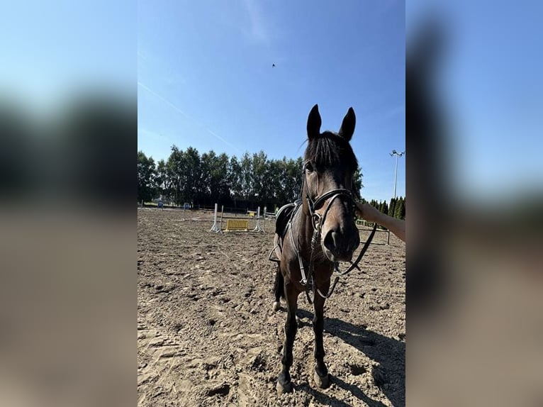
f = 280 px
The brown horse located at (317,235) has a width of 0.52 m.
